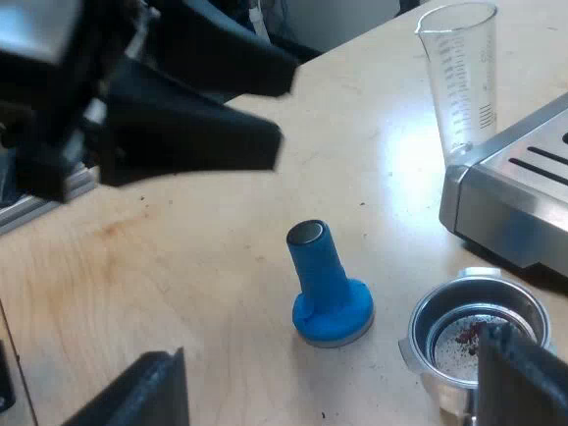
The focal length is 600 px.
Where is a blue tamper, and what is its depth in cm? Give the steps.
Pixel: (332, 311)
Opposite edges: (326, 224), (335, 346)
Size in pixels = √((335 − 326)² + (346 − 224)²) = 122 px
True size ≈ 7.5 cm
Depth = focal length × true size / size in pixels = 600 × 7.5 / 122 = 36.9 cm
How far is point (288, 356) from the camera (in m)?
0.363
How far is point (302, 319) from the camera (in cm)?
36.0
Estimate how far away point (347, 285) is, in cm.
35.2
